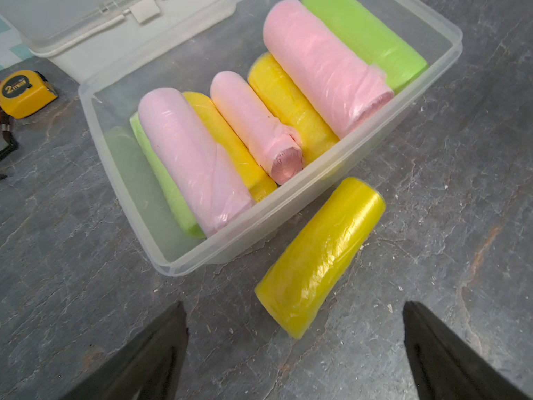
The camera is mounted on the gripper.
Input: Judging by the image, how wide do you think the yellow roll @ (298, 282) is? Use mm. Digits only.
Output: 46
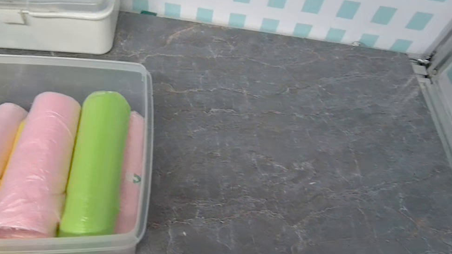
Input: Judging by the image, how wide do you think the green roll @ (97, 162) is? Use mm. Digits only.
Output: 47
